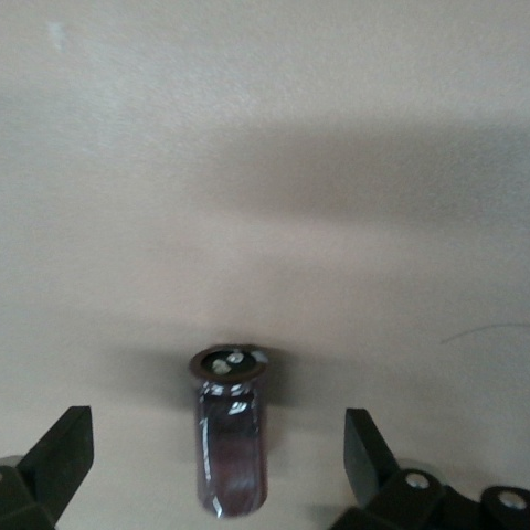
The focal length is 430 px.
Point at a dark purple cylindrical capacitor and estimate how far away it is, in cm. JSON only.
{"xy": [231, 442], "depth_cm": 15.7}
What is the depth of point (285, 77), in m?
0.144
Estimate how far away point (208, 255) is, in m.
0.165
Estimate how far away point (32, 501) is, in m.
0.091
